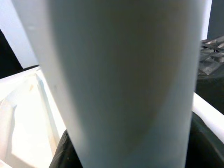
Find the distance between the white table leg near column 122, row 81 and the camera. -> 4.7 centimeters
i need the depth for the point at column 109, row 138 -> 5.4 centimeters
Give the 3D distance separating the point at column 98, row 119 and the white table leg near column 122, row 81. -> 1.8 centimeters
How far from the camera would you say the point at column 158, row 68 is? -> 5.1 centimeters
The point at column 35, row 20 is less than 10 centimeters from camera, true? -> yes
